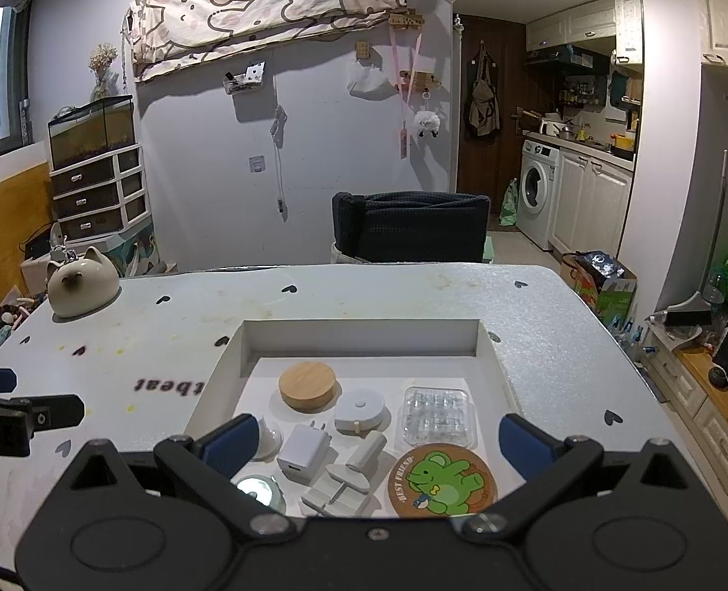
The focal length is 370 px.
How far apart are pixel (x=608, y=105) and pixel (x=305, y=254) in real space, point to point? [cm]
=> 255 centimeters
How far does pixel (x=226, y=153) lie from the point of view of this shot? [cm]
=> 118 centimeters
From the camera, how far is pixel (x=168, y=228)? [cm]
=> 131 centimeters
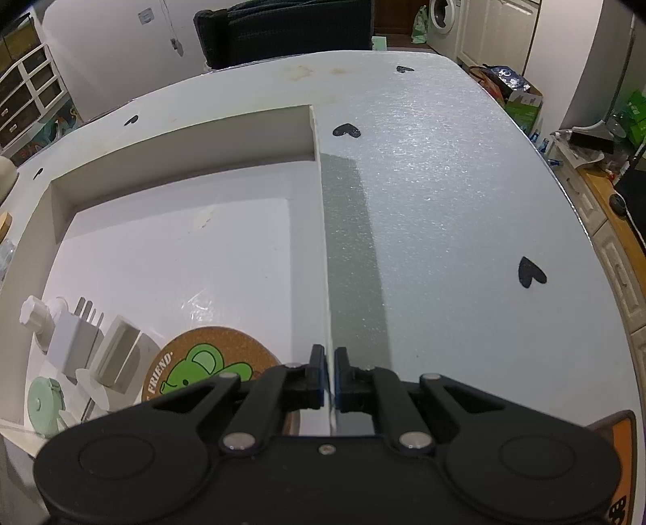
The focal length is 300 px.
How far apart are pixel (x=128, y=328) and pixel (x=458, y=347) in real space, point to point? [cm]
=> 20 centimeters
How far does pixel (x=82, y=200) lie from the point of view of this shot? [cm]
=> 25 centimeters
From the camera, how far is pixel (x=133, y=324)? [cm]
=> 16 centimeters
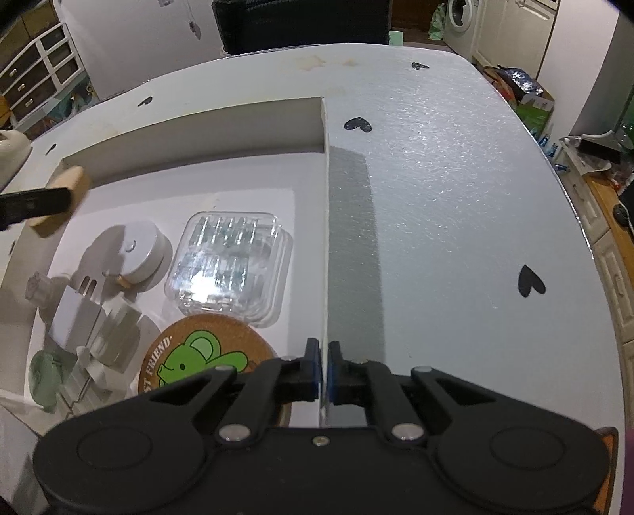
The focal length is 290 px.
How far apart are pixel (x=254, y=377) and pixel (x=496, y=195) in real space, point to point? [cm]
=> 23 centimeters
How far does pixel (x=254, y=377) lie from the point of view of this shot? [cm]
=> 8 centimeters
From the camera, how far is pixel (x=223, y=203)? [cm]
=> 22 centimeters
